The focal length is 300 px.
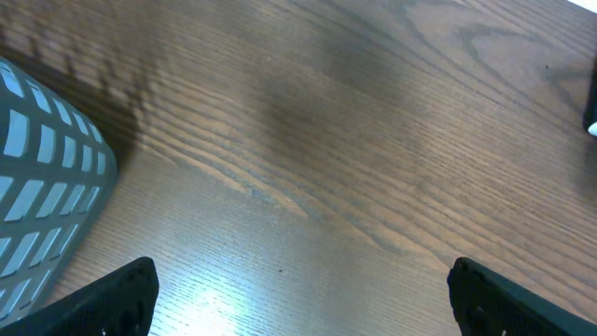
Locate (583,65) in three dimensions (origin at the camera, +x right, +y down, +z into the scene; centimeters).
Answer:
(32.7, -11.9, 34.8)

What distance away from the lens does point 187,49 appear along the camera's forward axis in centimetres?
30.3

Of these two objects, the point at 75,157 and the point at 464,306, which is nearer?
the point at 464,306

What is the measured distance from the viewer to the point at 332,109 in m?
0.310

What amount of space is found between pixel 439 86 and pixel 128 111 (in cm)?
32.0

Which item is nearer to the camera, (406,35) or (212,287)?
(212,287)

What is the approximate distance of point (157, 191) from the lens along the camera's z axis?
28.2cm

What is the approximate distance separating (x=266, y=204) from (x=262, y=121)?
0.269 ft

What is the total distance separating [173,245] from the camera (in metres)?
0.277

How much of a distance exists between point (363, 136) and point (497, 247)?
0.180m

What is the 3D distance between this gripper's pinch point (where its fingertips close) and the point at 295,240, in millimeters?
197

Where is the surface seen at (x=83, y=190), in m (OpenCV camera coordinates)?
(-0.161, 0.016, 0.223)

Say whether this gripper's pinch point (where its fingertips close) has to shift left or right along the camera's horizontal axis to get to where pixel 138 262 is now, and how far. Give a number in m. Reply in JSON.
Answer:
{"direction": "left", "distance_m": 0.046}

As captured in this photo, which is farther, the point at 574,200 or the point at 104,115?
the point at 574,200

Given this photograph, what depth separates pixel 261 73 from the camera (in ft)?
1.009

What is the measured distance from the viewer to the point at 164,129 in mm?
290

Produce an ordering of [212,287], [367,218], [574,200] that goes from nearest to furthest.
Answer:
[212,287]
[367,218]
[574,200]

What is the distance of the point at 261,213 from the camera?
11.38 inches

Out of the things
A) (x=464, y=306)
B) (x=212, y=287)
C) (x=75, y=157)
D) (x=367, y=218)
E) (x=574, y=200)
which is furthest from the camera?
(x=574, y=200)

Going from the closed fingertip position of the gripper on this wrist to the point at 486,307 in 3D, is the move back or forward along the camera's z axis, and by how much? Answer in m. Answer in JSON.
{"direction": "back", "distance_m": 0.020}

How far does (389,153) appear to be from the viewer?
0.310 metres

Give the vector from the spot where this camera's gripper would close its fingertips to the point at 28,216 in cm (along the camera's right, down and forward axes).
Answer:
(-15.7, -0.6, 7.9)

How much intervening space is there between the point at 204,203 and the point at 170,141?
0.068 meters

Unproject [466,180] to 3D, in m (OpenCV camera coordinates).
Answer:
(0.174, 0.012, 0.315)

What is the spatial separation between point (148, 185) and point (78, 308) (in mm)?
238

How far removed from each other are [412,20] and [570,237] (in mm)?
288

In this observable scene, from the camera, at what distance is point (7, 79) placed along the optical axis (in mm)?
152
